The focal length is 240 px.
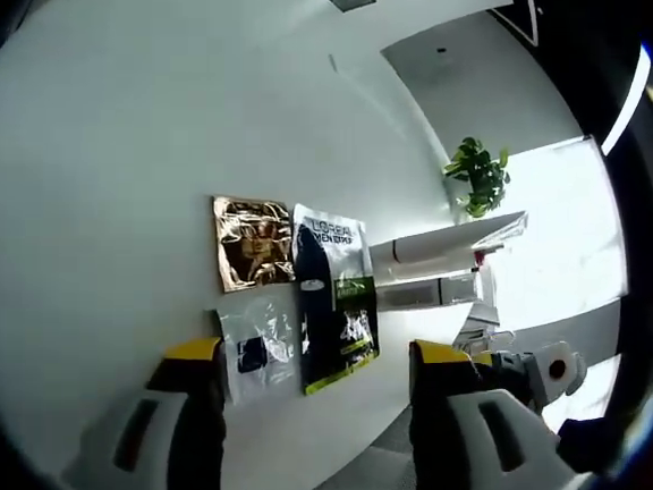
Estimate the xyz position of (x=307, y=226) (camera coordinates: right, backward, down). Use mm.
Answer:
(-16, -202, -16)

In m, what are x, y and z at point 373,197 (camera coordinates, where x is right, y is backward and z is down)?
(0.066, -0.324, -0.065)

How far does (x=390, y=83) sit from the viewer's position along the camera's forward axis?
68.3 cm

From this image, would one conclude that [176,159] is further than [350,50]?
No

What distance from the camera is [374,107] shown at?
44.2 cm

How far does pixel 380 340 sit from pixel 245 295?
18.6 cm

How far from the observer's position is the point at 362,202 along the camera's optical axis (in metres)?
0.295

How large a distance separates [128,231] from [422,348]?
6.30 inches

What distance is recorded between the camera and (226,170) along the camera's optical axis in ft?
0.501

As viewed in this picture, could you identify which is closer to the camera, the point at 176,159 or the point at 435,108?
the point at 176,159

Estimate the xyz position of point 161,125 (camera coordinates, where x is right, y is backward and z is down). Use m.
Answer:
(-0.108, -0.115, -0.078)

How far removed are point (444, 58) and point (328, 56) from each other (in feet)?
10.572

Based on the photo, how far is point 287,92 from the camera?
0.734 ft

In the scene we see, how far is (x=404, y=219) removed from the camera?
404 mm

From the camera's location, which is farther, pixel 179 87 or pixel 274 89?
pixel 274 89

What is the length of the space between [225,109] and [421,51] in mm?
3664

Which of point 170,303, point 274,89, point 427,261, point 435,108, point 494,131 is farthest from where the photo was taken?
point 435,108

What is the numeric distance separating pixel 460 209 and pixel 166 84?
118.4 centimetres

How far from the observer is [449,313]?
58.8 cm

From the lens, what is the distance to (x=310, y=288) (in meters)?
0.190

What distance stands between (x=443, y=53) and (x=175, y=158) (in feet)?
11.965

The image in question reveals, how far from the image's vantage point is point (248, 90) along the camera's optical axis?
18.0 cm

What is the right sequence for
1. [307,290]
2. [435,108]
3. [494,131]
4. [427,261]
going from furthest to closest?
[435,108] > [494,131] > [427,261] > [307,290]
